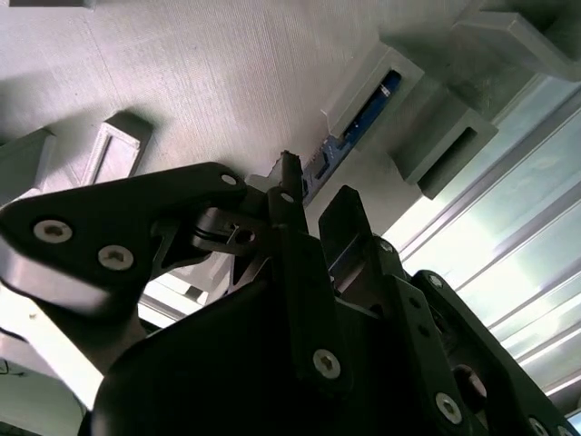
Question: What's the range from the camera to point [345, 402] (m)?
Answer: 0.066 m

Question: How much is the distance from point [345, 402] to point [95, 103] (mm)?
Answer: 154 mm

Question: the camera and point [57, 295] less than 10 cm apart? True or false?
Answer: True

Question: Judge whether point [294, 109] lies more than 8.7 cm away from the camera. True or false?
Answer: True

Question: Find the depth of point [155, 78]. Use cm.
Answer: 14.8 cm

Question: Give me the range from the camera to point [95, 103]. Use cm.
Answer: 15.5 cm

